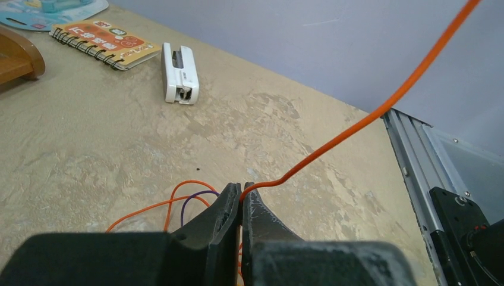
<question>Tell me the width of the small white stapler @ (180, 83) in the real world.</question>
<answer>3.9 centimetres.</answer>
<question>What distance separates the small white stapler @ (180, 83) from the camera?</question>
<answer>28.9 centimetres.</answer>
